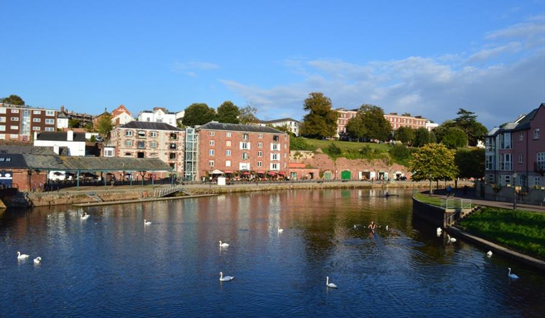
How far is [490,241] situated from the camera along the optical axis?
36.2 meters

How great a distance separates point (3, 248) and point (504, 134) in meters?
64.1

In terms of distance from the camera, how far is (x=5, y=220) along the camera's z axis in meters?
47.1

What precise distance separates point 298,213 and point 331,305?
34727 millimetres

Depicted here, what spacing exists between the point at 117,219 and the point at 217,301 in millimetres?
29813

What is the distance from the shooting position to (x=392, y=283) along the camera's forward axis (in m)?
27.0

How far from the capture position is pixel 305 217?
53.5 metres

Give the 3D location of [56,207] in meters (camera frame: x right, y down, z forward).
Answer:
(-29.93, 6.76, 58.03)

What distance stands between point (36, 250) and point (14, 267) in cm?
480

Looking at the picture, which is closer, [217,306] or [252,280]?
[217,306]

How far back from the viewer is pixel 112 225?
45.7 m

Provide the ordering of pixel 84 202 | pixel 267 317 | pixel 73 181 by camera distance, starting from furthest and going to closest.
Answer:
pixel 73 181
pixel 84 202
pixel 267 317

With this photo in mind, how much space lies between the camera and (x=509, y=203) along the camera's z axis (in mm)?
47219

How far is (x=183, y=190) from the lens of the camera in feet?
251

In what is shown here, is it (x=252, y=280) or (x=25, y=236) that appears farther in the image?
(x=25, y=236)

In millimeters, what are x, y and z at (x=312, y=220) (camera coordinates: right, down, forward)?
(4850, 7590, 51188)

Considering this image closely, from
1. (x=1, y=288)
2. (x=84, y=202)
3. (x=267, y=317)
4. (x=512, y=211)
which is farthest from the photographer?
(x=84, y=202)

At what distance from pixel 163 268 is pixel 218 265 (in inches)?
155

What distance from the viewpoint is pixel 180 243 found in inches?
1471

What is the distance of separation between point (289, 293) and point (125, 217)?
32.4 m

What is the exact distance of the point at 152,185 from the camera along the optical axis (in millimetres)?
78875

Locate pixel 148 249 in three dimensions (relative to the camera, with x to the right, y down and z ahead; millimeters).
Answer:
(-10405, 7570, 35000)

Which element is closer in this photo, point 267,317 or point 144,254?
point 267,317
